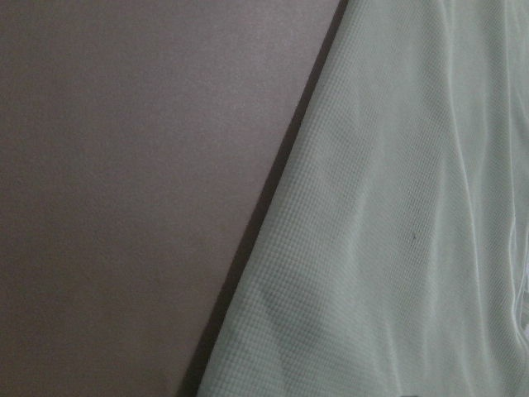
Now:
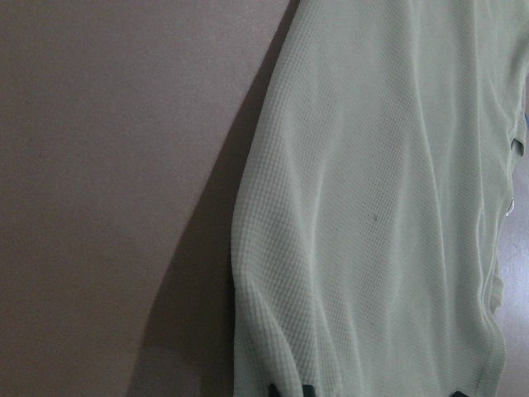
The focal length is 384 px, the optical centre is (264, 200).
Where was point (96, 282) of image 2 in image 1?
[154, 303]
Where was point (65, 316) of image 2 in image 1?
[126, 337]
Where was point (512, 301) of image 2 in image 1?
out of view
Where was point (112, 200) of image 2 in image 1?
[170, 222]
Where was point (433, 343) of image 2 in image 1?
[468, 363]
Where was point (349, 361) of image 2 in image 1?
[389, 381]
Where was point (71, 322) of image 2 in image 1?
[131, 343]
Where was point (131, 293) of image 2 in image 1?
[186, 313]
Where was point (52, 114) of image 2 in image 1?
[117, 139]
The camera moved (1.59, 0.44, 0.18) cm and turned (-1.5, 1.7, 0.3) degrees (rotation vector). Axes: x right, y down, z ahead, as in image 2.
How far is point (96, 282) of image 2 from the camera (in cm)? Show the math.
Match in image 1: (154, 303)
Lens distortion: small
Corrected for the turn = (154, 303) rotated by (1.5, -1.7, -0.3) degrees = (143, 294)
Shift in x = 143 − 96 = 47 px
Pixels from centre = 143 − 264 = -121 px
Depth = (focal length × move right − pixels from centre × move ahead) / shift = (384 × 1.59 − (-121) × 0.18) / 47 = (610.56 − (-21.78)) / 47 = 632.34 / 47 = 13.5 cm
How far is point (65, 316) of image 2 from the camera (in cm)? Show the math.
Match in image 1: (126, 337)
Lens distortion: small
Corrected for the turn = (126, 337) rotated by (1.5, -1.7, -0.3) degrees = (115, 328)
Shift in x = 115 − 65 = 50 px
Pixels from centre = 115 − 264 = -149 px
Depth = (focal length × move right − pixels from centre × move ahead) / shift = (384 × 1.59 − (-149) × 0.18) / 50 = (610.56 − (-26.82)) / 50 = 637.38 / 50 = 12.7 cm
